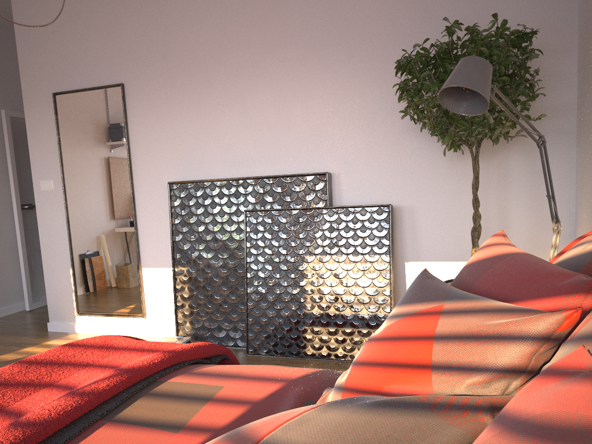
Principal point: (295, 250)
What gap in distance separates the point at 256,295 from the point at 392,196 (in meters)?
1.15

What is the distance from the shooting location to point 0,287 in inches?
206

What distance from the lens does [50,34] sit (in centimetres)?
411

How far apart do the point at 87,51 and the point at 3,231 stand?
2.29m

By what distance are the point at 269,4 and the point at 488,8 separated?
142 cm

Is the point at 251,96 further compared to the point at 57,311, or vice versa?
the point at 57,311

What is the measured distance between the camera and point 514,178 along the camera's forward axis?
124 inches

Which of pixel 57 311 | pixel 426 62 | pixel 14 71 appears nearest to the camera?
pixel 426 62

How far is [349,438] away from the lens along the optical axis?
27.8 inches

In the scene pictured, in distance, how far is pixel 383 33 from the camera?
129 inches

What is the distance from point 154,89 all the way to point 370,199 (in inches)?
72.8

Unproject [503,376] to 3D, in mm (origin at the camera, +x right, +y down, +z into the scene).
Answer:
(412, 250, 1015)

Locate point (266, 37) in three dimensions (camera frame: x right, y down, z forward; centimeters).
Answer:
(-21, -147, 353)

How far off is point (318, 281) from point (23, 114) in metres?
3.93

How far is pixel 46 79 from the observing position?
418 cm

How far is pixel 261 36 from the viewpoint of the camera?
3545 millimetres

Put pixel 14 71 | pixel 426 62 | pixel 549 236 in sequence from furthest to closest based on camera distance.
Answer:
pixel 14 71 → pixel 549 236 → pixel 426 62

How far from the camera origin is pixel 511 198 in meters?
3.16

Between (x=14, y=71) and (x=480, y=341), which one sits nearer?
(x=480, y=341)

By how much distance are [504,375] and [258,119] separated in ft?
9.69

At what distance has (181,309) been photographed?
390 cm

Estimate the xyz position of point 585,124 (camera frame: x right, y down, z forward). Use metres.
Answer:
(1.56, -0.68, 2.76)

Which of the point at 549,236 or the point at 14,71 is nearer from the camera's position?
the point at 549,236
